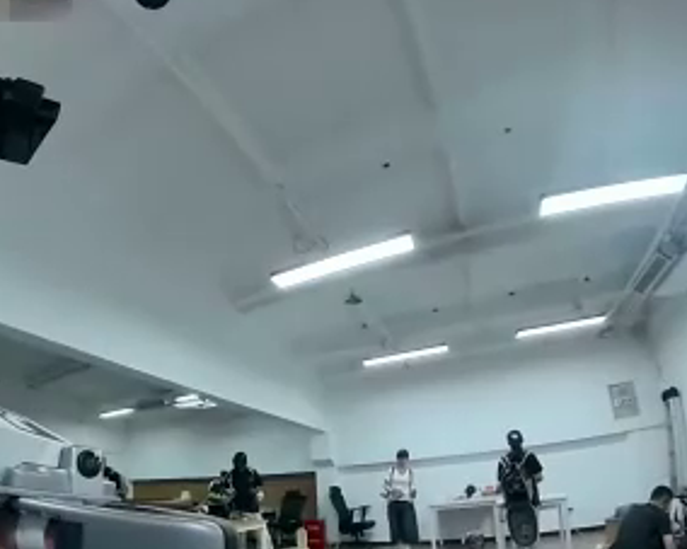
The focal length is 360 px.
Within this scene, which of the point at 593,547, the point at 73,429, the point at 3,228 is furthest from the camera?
the point at 73,429

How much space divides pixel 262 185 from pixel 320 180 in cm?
47.9

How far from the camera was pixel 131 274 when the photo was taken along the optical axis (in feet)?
9.91

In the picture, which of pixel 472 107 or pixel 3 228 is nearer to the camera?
pixel 3 228

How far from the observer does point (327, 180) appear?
10.550 feet

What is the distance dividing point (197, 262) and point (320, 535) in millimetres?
4377

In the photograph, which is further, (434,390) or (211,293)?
(434,390)

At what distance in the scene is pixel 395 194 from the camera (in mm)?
3424

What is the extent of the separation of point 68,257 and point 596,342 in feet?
21.21

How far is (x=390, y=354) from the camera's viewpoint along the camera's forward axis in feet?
16.41

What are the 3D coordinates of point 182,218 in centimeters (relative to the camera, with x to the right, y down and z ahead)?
(-142.2, -56.0, 323.7)

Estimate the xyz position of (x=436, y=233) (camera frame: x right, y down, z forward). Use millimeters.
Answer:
(923, -425, 3817)

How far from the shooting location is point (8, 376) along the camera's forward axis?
14.034ft

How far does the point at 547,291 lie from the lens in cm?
467.5

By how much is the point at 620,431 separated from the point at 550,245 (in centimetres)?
294.7

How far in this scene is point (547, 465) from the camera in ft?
14.79

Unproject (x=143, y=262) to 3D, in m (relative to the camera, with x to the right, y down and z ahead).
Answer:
(-1.835, -0.197, 3.210)

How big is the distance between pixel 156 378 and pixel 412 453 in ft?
13.04

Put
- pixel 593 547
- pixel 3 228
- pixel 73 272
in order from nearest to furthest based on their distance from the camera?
1. pixel 3 228
2. pixel 73 272
3. pixel 593 547

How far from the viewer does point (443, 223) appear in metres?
3.76

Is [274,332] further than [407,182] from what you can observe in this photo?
Yes

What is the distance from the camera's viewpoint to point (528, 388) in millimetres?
5051

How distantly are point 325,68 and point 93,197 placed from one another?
204.1 centimetres
